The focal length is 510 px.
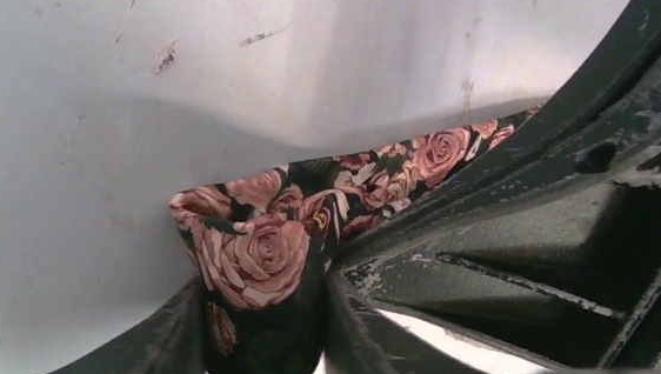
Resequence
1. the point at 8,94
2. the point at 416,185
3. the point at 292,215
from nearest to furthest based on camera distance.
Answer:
the point at 8,94, the point at 292,215, the point at 416,185

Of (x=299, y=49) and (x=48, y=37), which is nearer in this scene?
(x=48, y=37)

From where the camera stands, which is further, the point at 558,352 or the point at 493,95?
the point at 493,95

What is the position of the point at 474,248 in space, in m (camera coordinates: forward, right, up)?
(0.145, 0.039, -0.017)

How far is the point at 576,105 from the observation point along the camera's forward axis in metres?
0.139

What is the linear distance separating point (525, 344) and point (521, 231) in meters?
0.037

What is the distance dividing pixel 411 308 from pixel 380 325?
6.1 centimetres

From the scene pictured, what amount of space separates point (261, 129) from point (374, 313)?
2.85 inches

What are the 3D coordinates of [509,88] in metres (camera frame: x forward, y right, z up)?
(0.271, 0.089, 0.049)

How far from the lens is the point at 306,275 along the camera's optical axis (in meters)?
0.122

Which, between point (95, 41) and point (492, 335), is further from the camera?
point (492, 335)

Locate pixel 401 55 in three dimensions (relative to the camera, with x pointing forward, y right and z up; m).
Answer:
(0.200, 0.026, 0.050)

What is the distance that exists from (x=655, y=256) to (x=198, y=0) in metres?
0.130

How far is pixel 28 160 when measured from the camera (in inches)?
4.19

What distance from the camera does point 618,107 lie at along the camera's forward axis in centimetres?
12.6

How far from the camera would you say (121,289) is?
12.8 centimetres

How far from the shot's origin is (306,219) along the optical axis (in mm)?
130

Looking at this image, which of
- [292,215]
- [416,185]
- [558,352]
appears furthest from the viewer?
[416,185]

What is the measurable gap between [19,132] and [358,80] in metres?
0.114

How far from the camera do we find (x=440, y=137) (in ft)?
0.696

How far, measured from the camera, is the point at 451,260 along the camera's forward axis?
5.77 inches

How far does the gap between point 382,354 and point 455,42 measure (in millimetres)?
173

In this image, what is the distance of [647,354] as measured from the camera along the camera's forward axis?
0.132 m
